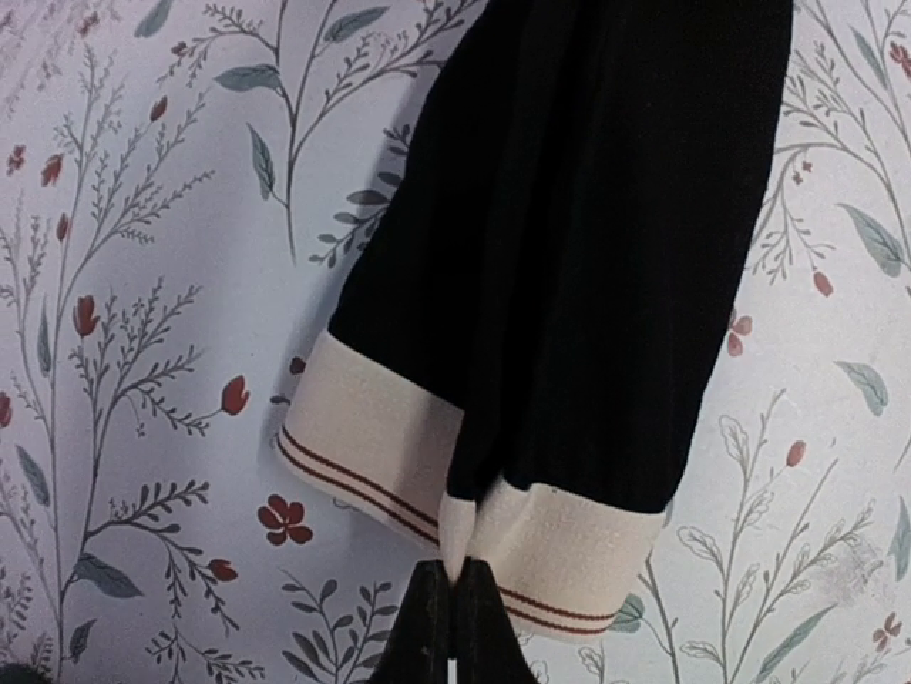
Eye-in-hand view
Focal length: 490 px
Which direction and how far sideways to align the fingertips with the black fabric seen at (545,278)? Tell me briefly.
0.021 metres right.
How far do you have to raise or lower the gripper, in its own frame, to point straight at the black fabric seen at (545,278)? Tell me briefly.
0.052 metres up.
0.02 metres forward along the gripper axis — would that still leave it short of the black fabric seen at (545,278)? (Y/N)
Y
